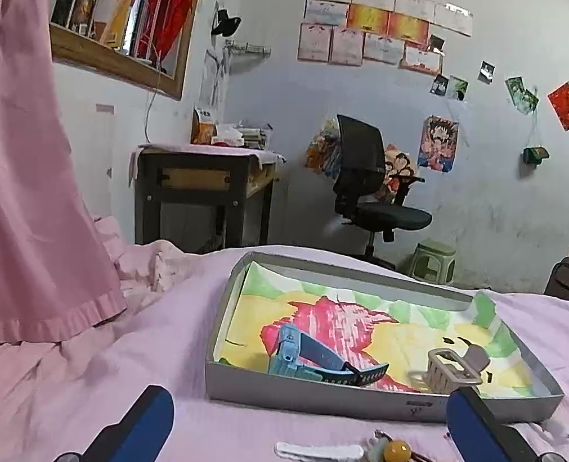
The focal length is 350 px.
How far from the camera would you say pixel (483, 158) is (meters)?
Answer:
2.109 m
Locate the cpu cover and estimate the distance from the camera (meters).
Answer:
not found
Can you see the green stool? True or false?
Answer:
true
